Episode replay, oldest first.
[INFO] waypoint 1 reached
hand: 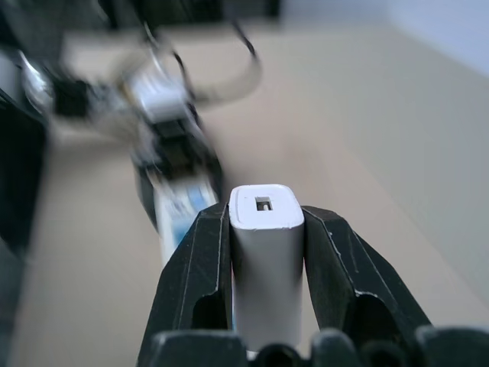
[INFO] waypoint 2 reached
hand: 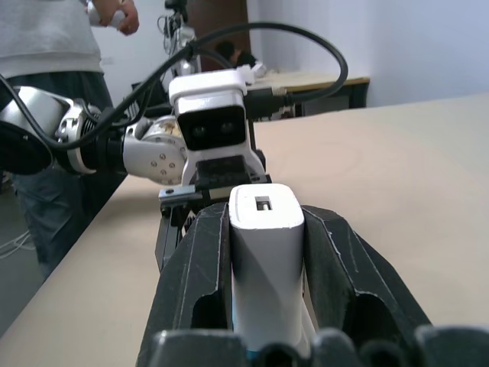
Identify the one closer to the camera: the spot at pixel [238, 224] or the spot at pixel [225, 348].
spot at pixel [225, 348]
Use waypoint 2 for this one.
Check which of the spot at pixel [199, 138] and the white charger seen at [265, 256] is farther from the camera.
spot at pixel [199, 138]
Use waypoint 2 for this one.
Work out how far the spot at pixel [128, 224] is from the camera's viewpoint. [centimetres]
31.0
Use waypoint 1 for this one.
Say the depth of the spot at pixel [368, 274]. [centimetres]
6.3
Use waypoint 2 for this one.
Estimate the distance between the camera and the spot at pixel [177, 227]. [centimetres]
19.4
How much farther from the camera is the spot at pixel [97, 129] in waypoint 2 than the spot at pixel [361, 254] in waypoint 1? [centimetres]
18.3
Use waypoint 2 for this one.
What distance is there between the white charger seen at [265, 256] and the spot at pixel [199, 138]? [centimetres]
12.3
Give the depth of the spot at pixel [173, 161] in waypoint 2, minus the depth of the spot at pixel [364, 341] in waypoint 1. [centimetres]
23.7
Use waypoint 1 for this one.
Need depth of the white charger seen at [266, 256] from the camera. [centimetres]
8.5
